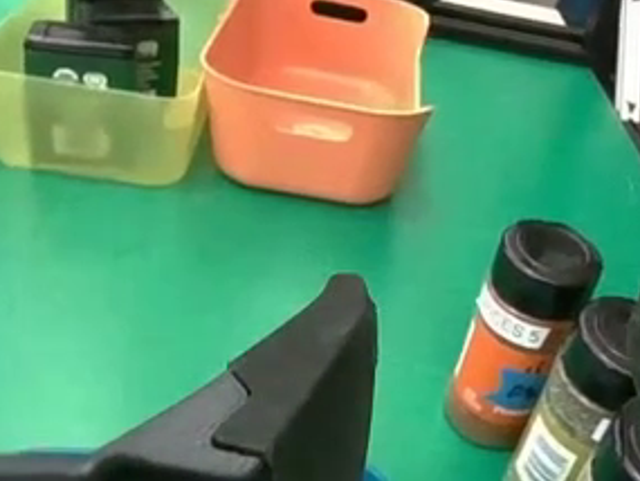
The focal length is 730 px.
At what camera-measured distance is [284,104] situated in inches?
17.36

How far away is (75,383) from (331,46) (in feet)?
1.22

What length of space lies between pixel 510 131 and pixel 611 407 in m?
0.41

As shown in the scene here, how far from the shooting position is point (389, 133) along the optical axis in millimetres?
450

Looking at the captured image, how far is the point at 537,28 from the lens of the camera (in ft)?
2.59

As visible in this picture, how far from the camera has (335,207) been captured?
494 mm

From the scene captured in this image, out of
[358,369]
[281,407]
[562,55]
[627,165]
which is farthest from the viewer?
[562,55]

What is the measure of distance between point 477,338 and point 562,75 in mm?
517

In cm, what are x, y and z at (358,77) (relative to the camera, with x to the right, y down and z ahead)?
(3.4, -14.1, 62.7)

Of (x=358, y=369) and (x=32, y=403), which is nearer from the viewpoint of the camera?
(x=358, y=369)

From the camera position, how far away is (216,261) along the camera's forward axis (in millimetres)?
433

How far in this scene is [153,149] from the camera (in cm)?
46.2

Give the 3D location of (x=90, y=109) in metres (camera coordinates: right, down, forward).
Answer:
(-0.131, -0.077, 0.442)

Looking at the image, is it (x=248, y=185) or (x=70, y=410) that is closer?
(x=70, y=410)

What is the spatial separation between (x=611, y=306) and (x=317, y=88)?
0.39 m

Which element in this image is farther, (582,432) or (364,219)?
(364,219)

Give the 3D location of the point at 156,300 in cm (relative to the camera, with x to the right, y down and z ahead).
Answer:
(-8.4, 3.0, 40.2)

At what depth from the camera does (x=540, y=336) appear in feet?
0.98

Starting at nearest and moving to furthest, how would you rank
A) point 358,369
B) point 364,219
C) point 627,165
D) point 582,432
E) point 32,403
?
1. point 358,369
2. point 582,432
3. point 32,403
4. point 364,219
5. point 627,165

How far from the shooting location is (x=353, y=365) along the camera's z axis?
86 millimetres

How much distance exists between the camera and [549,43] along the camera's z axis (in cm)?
76.8

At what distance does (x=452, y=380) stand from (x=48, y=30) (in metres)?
0.30

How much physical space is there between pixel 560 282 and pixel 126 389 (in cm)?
20.3
